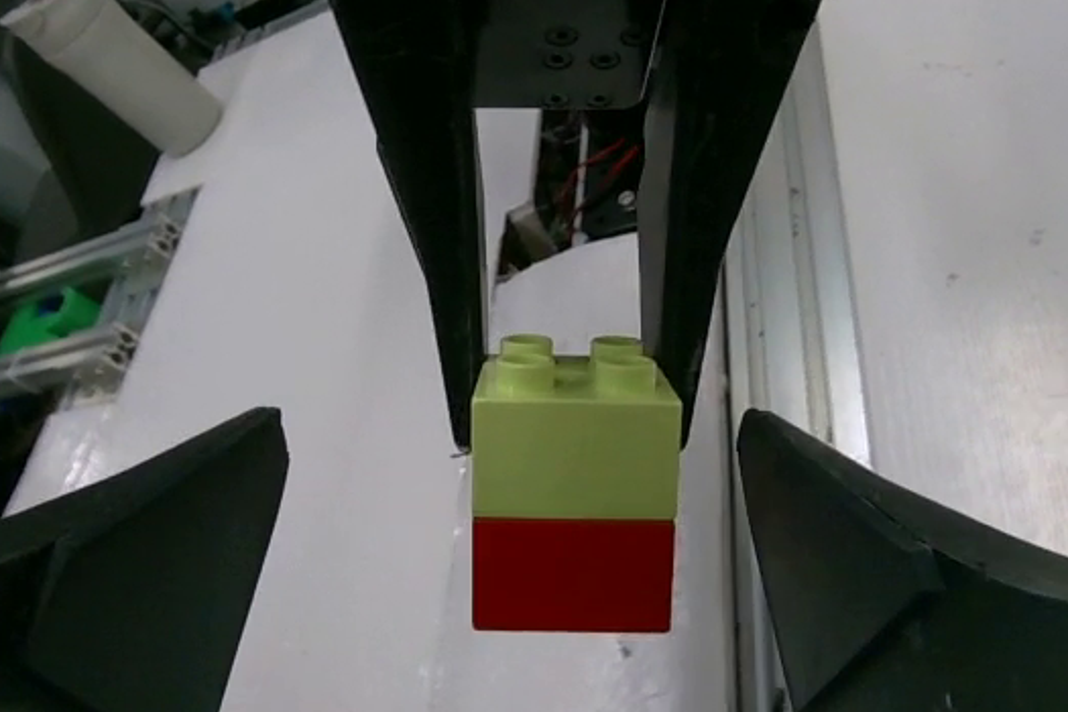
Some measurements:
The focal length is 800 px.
**What would you say the width of the pale green lego at [574, 432] is in inches? Just the number.**
1.2

**Estimate the camera's range to the pale green lego at [574, 432]. Use inches. Just the number.**
4.7

